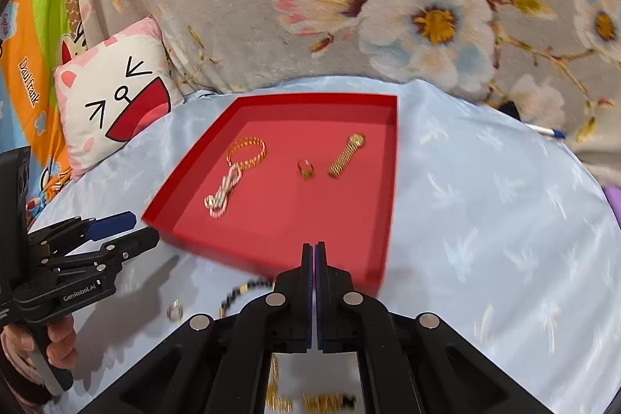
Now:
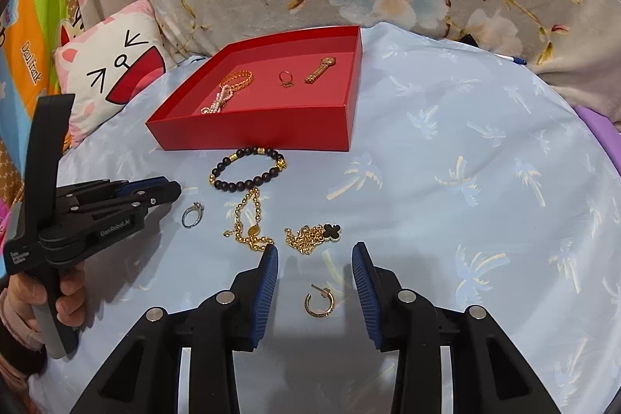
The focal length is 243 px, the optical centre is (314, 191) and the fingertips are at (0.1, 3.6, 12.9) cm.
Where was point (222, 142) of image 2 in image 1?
[230, 258]
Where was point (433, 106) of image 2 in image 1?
[473, 228]
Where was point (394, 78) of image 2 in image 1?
[432, 175]
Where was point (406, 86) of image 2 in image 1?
[445, 190]
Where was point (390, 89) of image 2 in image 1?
[427, 194]
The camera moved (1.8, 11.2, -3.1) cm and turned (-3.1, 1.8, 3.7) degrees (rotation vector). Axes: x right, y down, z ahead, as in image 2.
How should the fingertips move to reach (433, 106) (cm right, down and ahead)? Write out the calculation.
In image 1: (473, 228)
Lens distortion: too large to triangulate
Depth by eye ≈ 24.2 cm
Right of the camera ≈ 13.7 cm
Down from the camera ≈ -9.8 cm
From the fingertips = (right, down, depth) − fingertips = (13.7, -9.8, 24.2) − (0.1, 3.6, 12.9) = (13.6, -13.4, 11.3) cm
Is that point where the fingertips would close? no
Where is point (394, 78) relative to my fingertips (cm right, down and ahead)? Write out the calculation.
In image 1: (432, 175)
Lens distortion: too large to triangulate
Depth by eye ≈ 28.8 cm
Right of the camera ≈ 10.7 cm
Down from the camera ≈ -15.2 cm
From the fingertips = (right, down, depth) − fingertips = (10.7, -15.2, 28.8) − (0.1, 3.6, 12.9) = (10.6, -18.8, 15.9) cm
Is that point where the fingertips would close? no
